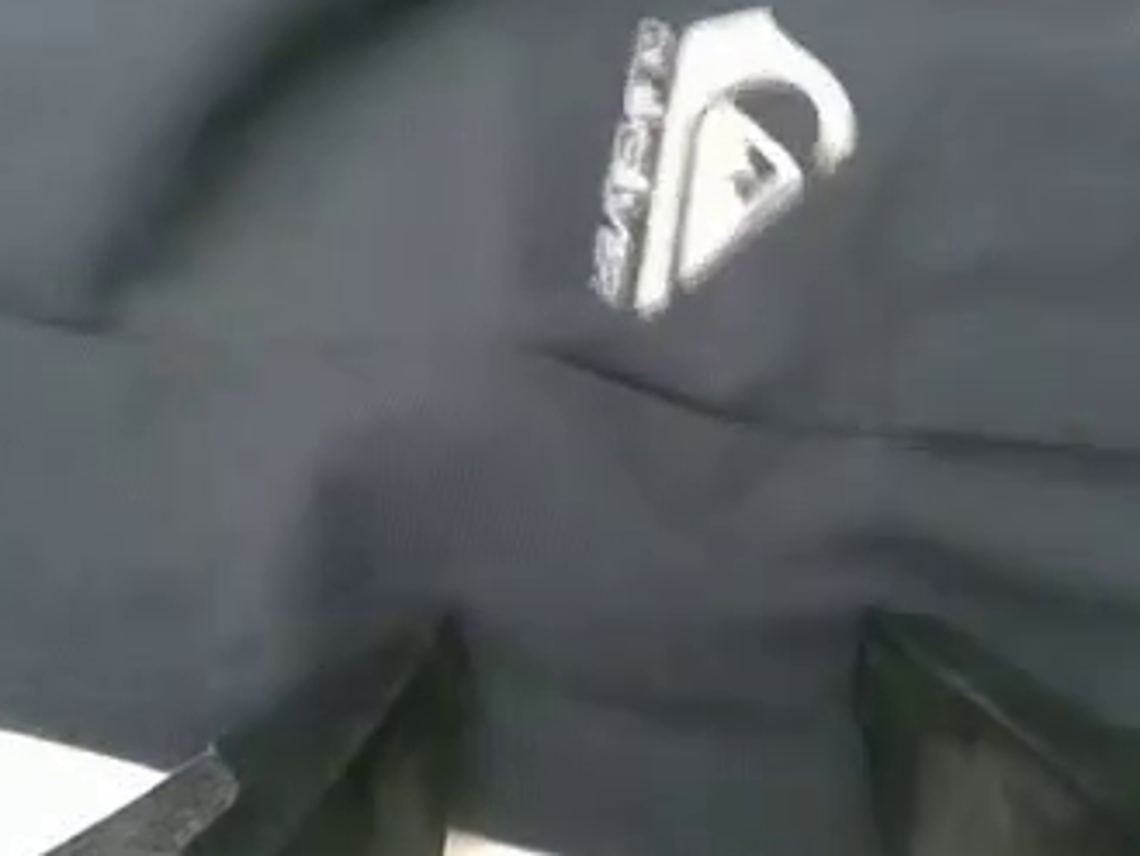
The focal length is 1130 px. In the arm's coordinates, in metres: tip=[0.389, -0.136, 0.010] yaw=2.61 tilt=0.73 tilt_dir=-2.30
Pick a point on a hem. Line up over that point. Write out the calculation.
Hem: at (653, 687)
Spot straight below the gripper: (642, 676)
Gap right in the picture: about 0.002 m
Gap up in the picture: about -0.001 m
Picture right, in the arm's axes = (cos(yaw), sin(yaw)) = (cos(2.61), sin(2.61)) = (-0.862, 0.507)
Picture up, in the arm's axes = (-sin(yaw), cos(yaw)) = (-0.507, -0.862)
Move = gap right * picture right + gap up * picture up = 0.002 * (-0.862, 0.507) + (-0.001) * (-0.507, -0.862) = (-0.001, 0.002) m
Goal = tip + move = (0.389, -0.136) + (-0.001, 0.002) = (0.388, -0.134) m
Length of the move = sqrt((-0.001)^2 + 0.002^2) = 0.002 m
Lined up already (within 0.02 m)? 0.002 < 0.02, so yes
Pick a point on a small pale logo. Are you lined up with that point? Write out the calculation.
Small pale logo: at (722, 157)
Spot straight below the gripper: (642, 676)
Gap right in the picture: about 0.008 m
Gap up in the picture: about 0.057 m
Picture right, in the arm's axes = (cos(yaw), sin(yaw)) = (cos(2.61), sin(2.61)) = (-0.862, 0.507)
Picture up, in the arm's axes = (-sin(yaw), cos(yaw)) = (-0.507, -0.862)
Move = gap right * picture right + gap up * picture up = 0.008 * (-0.862, 0.507) + 0.057 * (-0.507, -0.862) = (-0.036, -0.045) m
Goal = tip + move = (0.389, -0.136) + (-0.036, -0.045) = (0.353, -0.181) m
Length of the move = sqrt((-0.036)^2 + (-0.045)^2) = 0.058 m
Lined up (within 0.02 m)? 0.058 >= 0.02, so no
